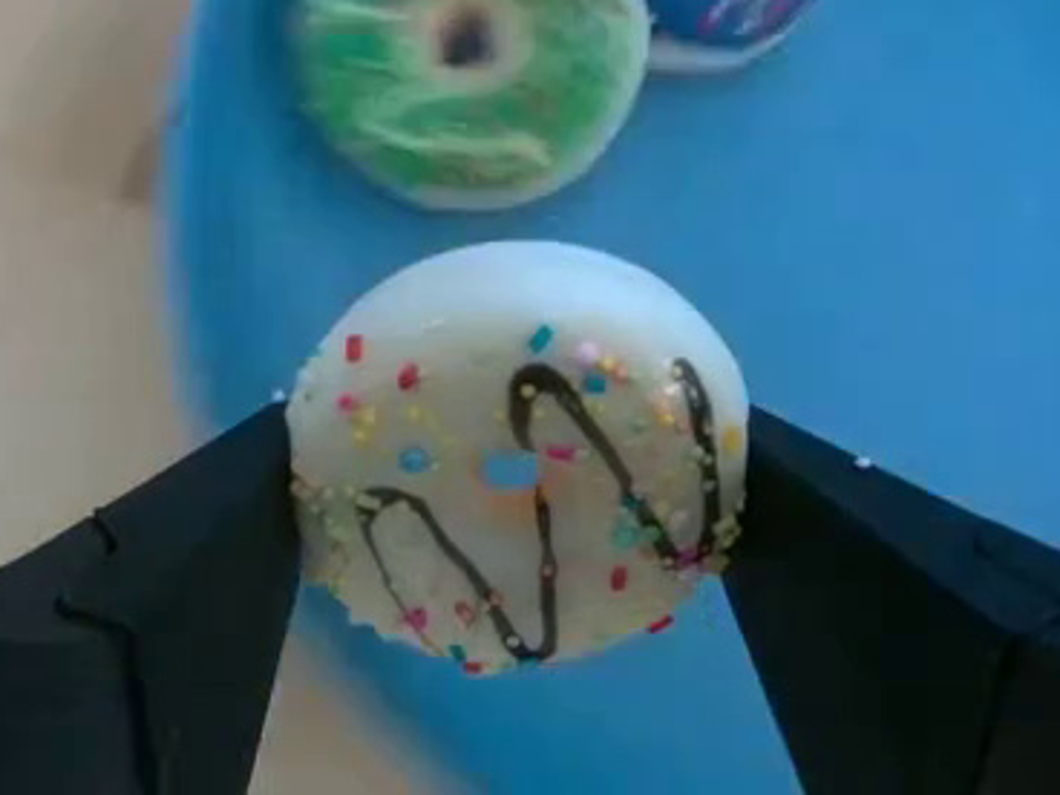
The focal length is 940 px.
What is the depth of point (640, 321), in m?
0.088
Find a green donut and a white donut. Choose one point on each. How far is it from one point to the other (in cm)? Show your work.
Green donut: pixel (473, 27), depth ≈ 13.6 cm
White donut: pixel (519, 404), depth ≈ 8.7 cm
Offset in the image plane ≈ 4.9 cm
Depth offset = 13.6 - 8.7 = 4.9 cm
Distance = √(offset in the image plane² + depth offset²) = √(4.9² + 4.9²) = 6.9 cm
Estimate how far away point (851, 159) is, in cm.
16.9
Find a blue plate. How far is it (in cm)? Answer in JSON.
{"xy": [986, 214], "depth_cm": 17.2}
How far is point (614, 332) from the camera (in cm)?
8.6
